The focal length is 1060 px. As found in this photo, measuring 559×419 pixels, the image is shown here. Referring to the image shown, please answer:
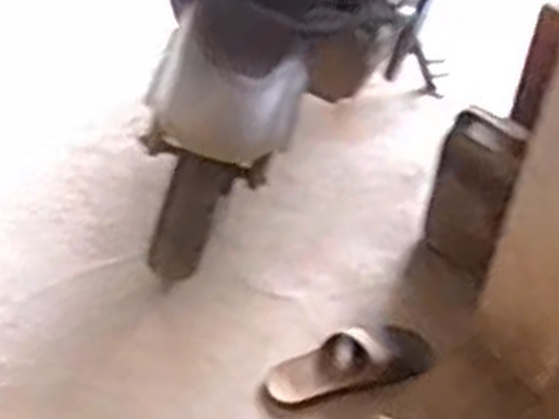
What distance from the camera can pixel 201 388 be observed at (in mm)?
1509

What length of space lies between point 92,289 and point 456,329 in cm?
56.8

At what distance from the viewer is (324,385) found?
5.060 feet

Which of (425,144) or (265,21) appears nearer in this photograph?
(265,21)

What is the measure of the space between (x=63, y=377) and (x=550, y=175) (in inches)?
28.40

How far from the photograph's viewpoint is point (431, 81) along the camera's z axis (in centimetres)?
195.0

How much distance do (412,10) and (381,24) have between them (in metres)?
0.07

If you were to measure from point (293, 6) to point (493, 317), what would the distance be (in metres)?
0.54

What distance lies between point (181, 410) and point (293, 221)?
407 millimetres

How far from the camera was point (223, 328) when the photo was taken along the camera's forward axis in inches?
64.36

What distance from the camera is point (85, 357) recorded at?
159.1cm

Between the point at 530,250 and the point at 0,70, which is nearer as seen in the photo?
the point at 530,250

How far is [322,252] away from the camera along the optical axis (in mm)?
1724

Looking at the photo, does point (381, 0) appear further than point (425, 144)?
No

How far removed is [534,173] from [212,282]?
0.55 metres

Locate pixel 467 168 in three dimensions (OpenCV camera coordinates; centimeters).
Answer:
(27.9, -6.1, 158.2)

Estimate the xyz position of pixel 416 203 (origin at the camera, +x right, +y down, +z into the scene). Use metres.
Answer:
(0.227, -0.010, 1.761)

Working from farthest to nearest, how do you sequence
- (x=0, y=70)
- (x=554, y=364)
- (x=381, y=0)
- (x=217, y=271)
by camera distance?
(x=0, y=70) → (x=217, y=271) → (x=554, y=364) → (x=381, y=0)

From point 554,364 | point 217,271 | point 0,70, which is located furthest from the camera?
point 0,70

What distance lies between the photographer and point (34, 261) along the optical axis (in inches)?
66.77

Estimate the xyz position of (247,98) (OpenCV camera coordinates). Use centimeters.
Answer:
(-4.6, -15.7, 150.3)

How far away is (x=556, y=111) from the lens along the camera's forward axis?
4.304 feet

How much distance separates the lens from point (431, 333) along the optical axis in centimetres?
161.8
